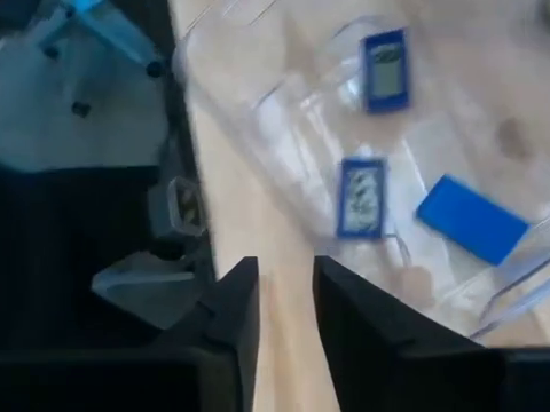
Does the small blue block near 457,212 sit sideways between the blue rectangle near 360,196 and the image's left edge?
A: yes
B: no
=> B: no
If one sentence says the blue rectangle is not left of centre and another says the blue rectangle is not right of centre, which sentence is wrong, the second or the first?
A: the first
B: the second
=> B: the second
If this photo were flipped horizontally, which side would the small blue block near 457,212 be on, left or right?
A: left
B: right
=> A: left
